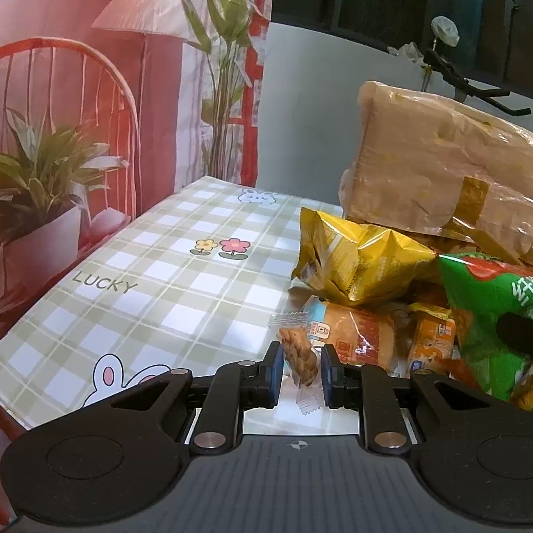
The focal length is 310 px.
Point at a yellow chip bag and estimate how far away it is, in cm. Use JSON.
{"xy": [352, 263], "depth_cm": 25.1}
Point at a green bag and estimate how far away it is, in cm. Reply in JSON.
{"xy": [484, 287], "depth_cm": 16.5}
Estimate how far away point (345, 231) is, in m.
0.248
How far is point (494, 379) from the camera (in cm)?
16.2
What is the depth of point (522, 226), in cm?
26.3
